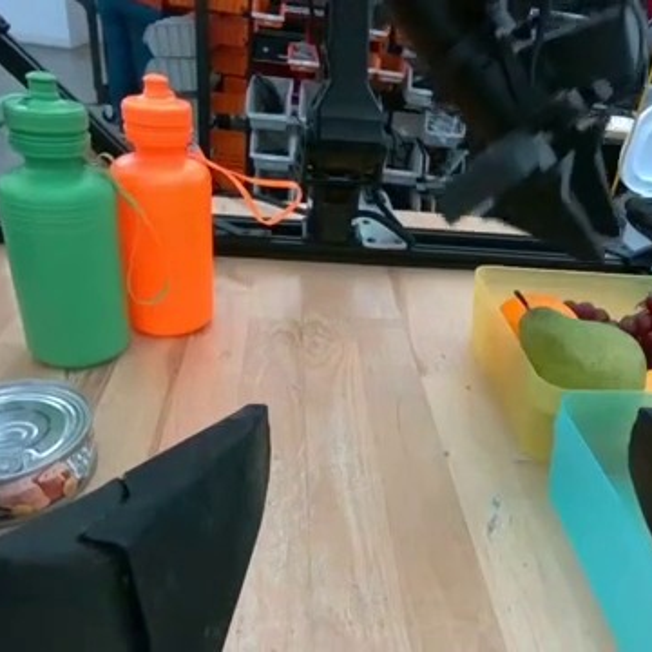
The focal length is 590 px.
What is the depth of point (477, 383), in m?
0.48
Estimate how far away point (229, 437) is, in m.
0.09
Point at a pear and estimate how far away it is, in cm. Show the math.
Pixel: (582, 354)
Edge pixels: (518, 338), (645, 372)
Size in the image = sqrt((645 - 518)^2 + (372 - 338)^2) = 131 px
True size: about 8.6 cm
Depth = focal length * true size / size in the image = 590 * 8.6 / 131 = 38.7 cm
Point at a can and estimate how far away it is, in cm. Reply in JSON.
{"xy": [8, 437], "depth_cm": 31.6}
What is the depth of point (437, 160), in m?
2.21
